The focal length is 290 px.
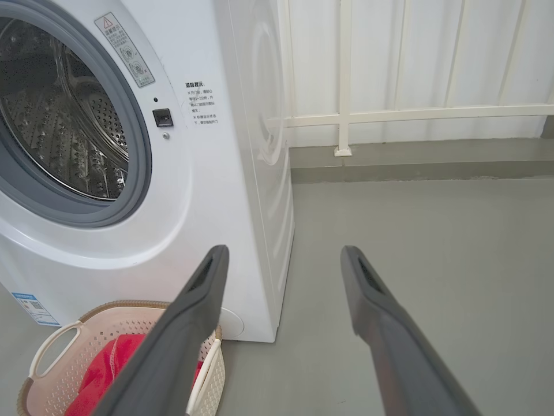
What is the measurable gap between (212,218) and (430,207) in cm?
80.4

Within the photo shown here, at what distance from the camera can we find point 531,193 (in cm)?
94.5

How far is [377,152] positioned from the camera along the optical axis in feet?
3.977

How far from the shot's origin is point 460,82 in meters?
1.082

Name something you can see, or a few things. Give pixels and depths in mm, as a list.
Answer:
- white railing (426, 110): 1090 mm

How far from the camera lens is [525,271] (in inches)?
26.25

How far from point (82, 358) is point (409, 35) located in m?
1.349

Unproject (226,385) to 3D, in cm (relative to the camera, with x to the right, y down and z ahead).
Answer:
(-9.4, 33.1, 52.2)

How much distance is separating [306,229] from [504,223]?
1.930 feet

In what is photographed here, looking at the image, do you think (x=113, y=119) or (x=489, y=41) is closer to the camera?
(x=113, y=119)

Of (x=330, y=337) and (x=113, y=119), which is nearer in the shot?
(x=330, y=337)

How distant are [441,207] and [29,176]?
109.2cm

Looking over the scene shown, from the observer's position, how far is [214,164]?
0.369m

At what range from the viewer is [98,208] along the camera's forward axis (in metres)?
0.485

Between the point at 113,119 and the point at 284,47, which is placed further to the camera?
the point at 284,47

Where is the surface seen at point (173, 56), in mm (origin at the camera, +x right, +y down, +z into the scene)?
(-113, -167, 306)

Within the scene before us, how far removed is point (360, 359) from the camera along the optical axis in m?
0.534

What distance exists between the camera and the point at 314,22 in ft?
3.395
